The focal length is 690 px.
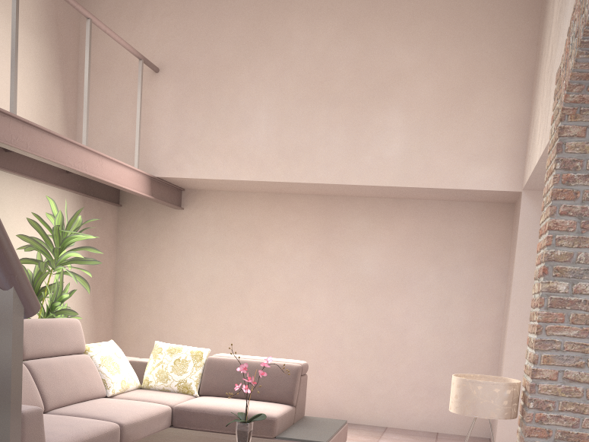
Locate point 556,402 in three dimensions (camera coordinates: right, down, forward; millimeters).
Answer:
(1393, 942, 3509)

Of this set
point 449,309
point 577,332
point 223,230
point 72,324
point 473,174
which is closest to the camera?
point 577,332

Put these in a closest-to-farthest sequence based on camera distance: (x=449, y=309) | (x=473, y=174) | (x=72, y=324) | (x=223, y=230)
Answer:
(x=72, y=324) < (x=473, y=174) < (x=449, y=309) < (x=223, y=230)

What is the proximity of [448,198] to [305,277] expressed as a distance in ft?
5.16

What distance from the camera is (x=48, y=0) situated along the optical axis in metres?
6.57

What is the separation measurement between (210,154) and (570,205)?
12.3 feet

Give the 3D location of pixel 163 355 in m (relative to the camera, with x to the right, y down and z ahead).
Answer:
(-1.07, 1.08, 5.55)

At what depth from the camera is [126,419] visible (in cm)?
421

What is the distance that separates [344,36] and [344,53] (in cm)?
14

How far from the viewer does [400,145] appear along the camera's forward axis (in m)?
6.23

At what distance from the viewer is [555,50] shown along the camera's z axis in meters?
4.46

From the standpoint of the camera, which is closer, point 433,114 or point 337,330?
point 433,114

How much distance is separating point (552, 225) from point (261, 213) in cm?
391

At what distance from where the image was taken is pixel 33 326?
4.49 meters

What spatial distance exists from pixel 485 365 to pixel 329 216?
211cm

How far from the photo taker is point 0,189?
18.6 ft

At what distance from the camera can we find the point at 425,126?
6.20 metres

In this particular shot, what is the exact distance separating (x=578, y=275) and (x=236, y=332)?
13.6 ft

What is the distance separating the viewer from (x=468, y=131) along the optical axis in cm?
611

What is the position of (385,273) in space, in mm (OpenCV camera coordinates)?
(893, 507, 6794)

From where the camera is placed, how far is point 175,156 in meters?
6.70

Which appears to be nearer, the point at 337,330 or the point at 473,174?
the point at 473,174

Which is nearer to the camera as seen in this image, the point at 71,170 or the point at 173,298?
the point at 71,170
